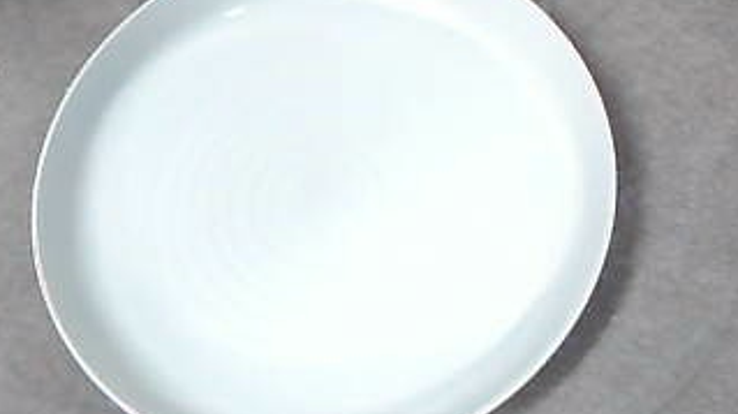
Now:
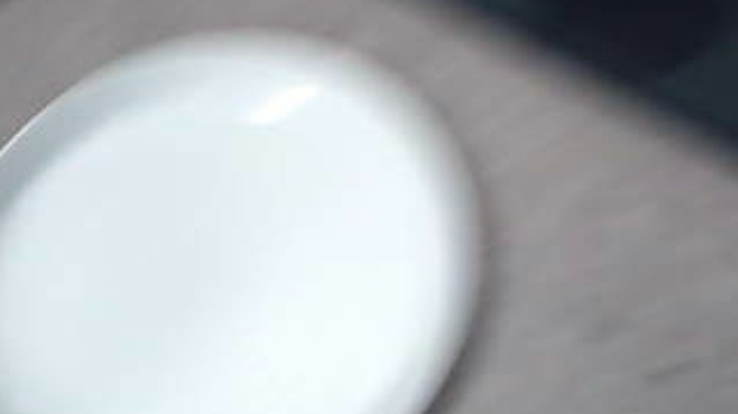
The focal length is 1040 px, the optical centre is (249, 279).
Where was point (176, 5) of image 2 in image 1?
out of view
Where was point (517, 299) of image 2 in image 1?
[658, 237]
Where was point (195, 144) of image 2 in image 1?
[309, 46]
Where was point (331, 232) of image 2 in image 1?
[455, 152]
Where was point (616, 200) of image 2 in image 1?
out of view
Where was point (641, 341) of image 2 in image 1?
out of view
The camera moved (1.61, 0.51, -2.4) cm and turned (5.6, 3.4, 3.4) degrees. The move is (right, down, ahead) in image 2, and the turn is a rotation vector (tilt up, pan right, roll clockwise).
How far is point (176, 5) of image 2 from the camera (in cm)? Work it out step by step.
Same point in image 1: out of view, so can't triangulate
Depth: about 43.0 cm
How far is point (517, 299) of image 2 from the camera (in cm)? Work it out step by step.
Same point in image 1: (658, 237)
Lens distortion: small
Corrected for the turn = (658, 237) rotated by (-5.6, -3.4, -3.4) degrees = (588, 317)
Shift in x = 588 - 517 = 71 px
Pixels from centre = 588 - 249 = 339 px
Depth = (focal length * move right - pixels from centre * move ahead) / shift = (1040 * 1.61 - 339 * (-2.4)) / 71 = (1674.4 - (-813.6)) / 71 = 2488 / 71 = 35.0 cm
